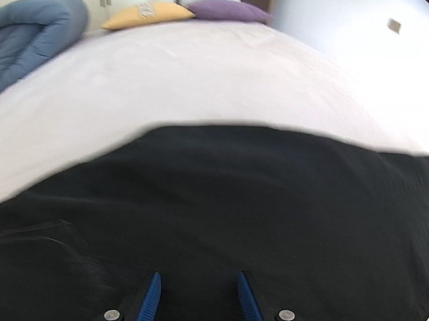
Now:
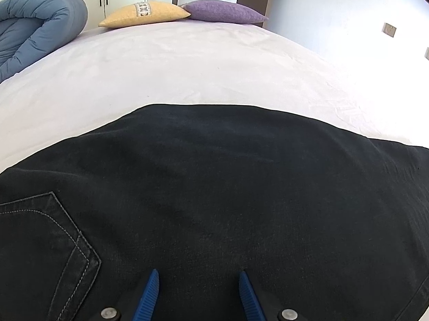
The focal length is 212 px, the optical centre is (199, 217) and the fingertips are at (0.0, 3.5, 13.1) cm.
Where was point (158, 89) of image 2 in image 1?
[166, 102]
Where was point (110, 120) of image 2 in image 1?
[120, 141]
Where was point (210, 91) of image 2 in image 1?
[218, 104]
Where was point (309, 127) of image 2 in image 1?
[317, 145]
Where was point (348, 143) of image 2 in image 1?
[355, 159]
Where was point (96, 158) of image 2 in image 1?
[107, 182]
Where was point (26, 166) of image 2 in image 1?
[38, 190]
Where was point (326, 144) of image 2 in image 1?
[333, 162]
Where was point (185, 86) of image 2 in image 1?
[193, 98]
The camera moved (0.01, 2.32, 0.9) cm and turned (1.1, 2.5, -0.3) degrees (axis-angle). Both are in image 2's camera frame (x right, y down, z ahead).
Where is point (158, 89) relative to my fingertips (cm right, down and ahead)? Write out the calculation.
Match in image 1: (166, 102)
Lens distortion: too large to triangulate
Depth by eye ≈ 23.8 cm
Right of the camera ≈ -5.4 cm
Down from the camera ≈ -16.9 cm
From the fingertips = (right, down, depth) − fingertips = (-5.4, -16.9, 23.8) − (0.0, 3.5, 13.1) = (-5.4, -20.4, 10.7) cm
Between the fingers? no
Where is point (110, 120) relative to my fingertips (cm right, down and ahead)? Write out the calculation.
Match in image 1: (120, 141)
Lens distortion: too large to triangulate
Depth by eye ≈ 20.3 cm
Right of the camera ≈ -10.0 cm
Down from the camera ≈ -10.9 cm
From the fingertips = (right, down, depth) − fingertips = (-10.0, -10.9, 20.3) − (0.0, 3.5, 13.1) = (-10.0, -14.4, 7.2) cm
Between the fingers? no
